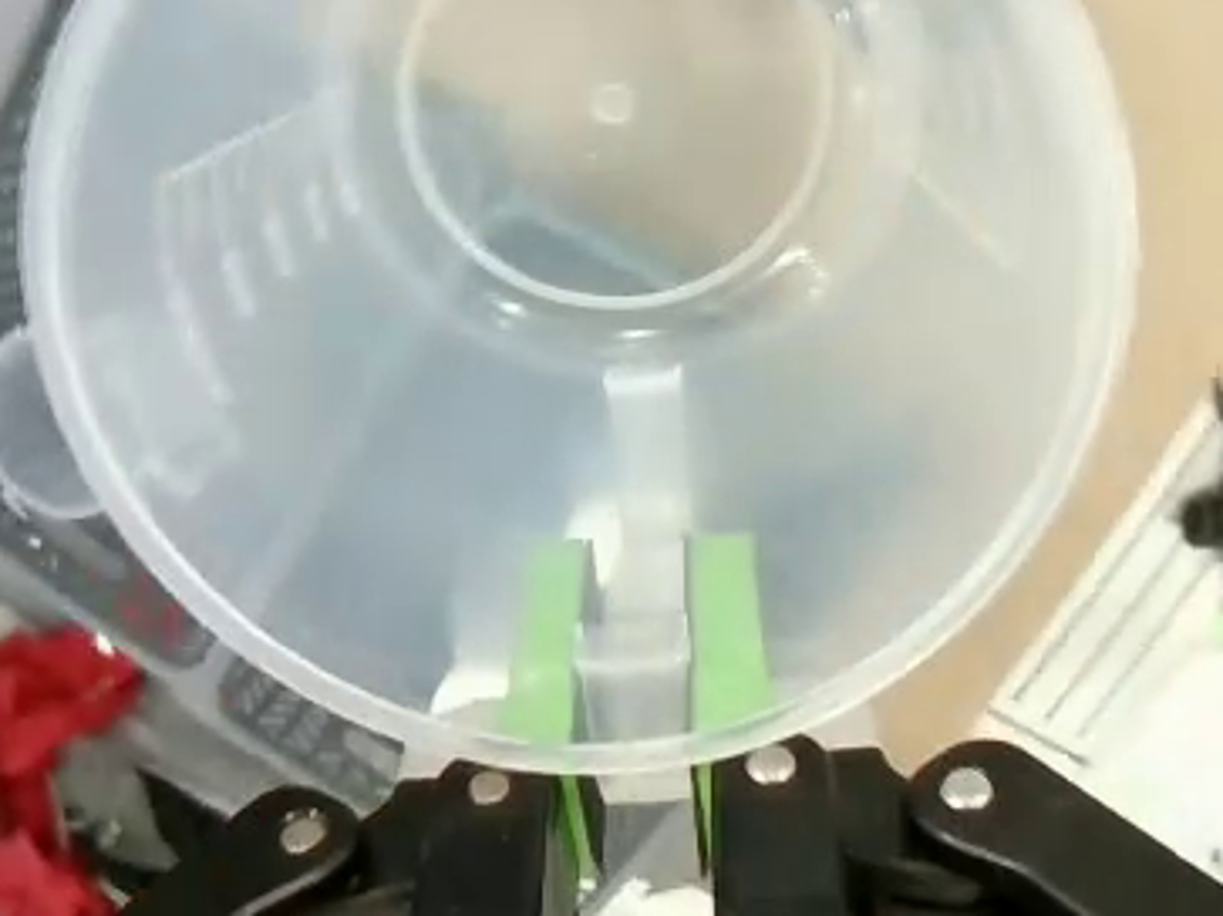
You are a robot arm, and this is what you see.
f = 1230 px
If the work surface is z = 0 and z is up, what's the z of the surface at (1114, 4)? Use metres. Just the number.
0.000
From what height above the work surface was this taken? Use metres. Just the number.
0.612
